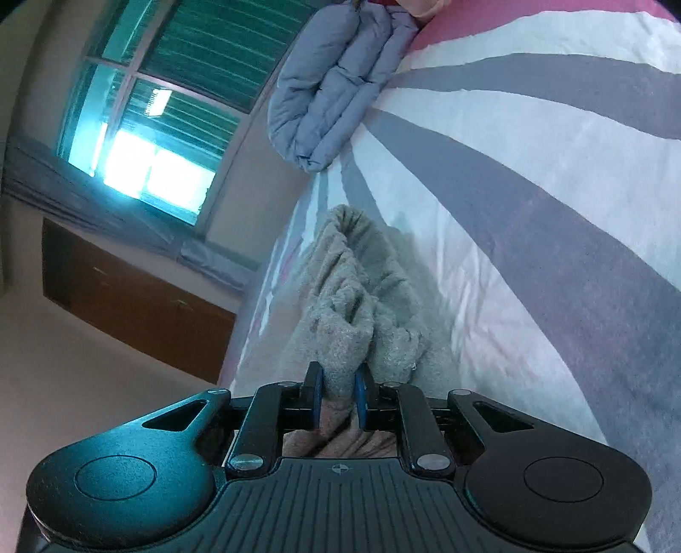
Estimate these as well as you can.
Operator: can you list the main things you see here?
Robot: towel, striped sheet, quilt, window, gripper
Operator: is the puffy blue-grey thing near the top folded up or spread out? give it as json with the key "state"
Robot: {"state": "folded"}
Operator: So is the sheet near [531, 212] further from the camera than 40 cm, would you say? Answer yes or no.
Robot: No.
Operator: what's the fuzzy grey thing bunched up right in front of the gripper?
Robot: a towel
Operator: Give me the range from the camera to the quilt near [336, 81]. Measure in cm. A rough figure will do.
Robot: 71 cm.
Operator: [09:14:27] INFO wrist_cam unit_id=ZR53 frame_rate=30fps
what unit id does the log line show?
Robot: ZR53
